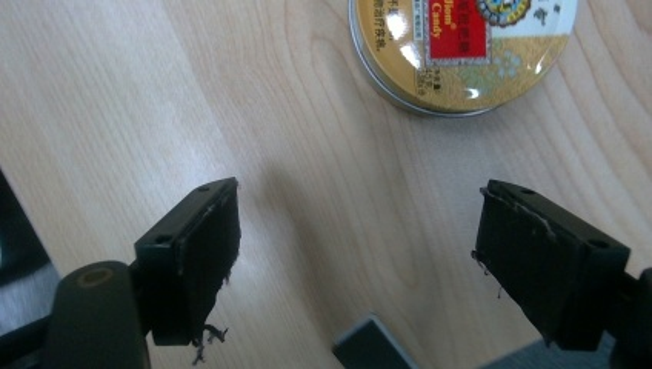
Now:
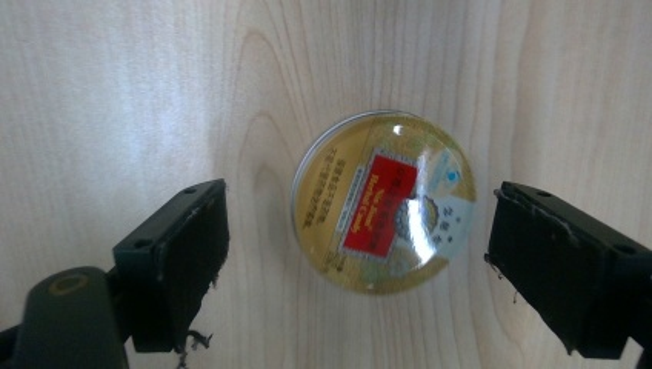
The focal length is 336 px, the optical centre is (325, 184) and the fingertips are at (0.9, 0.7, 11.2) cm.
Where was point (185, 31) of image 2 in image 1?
out of view
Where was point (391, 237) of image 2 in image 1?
[482, 29]
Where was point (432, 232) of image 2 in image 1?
[531, 7]
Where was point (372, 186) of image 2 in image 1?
out of view
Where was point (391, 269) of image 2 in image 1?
[498, 69]
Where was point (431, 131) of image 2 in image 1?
out of view
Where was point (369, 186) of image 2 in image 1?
out of view
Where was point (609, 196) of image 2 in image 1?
out of view
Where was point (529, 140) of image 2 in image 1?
out of view
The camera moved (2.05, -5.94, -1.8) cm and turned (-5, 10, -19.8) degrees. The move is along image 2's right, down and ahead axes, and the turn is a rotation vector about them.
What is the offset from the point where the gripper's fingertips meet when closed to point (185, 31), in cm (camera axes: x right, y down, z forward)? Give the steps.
In image 1: out of view, so can't triangulate
Depth by eye ≈ 11.9 cm
Right of the camera = (x - centre x) × depth / focal length = (185 - 325) × 11.9 / 336 = -5.0 cm
Down from the camera = (y - centre y) × depth / focal length = (31 - 184) × 11.9 / 336 = -5.4 cm
From the fingertips = (right, down, depth) - fingertips = (-5.0, -5.4, 11.9) - (0.9, 0.7, 11.2) = (-5.9, -6.1, 0.7) cm
Would closing now pinch that exact spot? no
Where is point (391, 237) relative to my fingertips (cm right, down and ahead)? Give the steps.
In image 1: (482, 29)
Lens distortion: small
Without the rotation = (482, 29) rotated by (5, -10, 19.8) degrees = (466, 57)
Disparity in y = 57 - 237 = -180 px
Pixels from centre = 57 - 184 = -127 px
Depth = (focal length × move down - pixels from centre × move ahead) / disparity = (336 × (-5.94) - (-127) × (-1.8)) / (-180) = (-1995.84 - 228.6) / (-180) = -2224.44 / (-180) = 12.4 cm
Right of the camera = (x - centre x) × depth / focal length = (391 - 325) × 12.4 / 336 = 2.4 cm
Down from the camera = (y - centre y) × depth / focal length = (237 - 184) × 12.4 / 336 = 2.0 cm
From the fingertips = (right, down, depth) - fingertips = (2.4, 2.0, 12.4) - (0.9, 0.7, 11.2) = (1.5, 1.3, 1.2) cm
Would closing now pinch that exact spot? maybe
